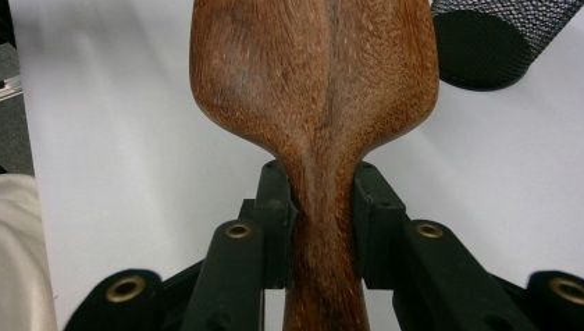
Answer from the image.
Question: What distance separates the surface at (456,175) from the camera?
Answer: I'd say 7.4 inches.

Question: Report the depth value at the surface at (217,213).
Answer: 7.2 inches.

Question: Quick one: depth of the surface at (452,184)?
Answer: Depth: 7.3 inches.

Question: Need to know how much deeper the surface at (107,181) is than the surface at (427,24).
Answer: 4.1 inches farther.

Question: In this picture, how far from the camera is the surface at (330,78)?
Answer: Maybe 3.4 inches.

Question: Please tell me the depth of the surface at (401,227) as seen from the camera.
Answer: The surface at (401,227) sits about 2.8 inches away.

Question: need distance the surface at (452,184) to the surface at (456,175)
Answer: That's roughly 0.3 inches.

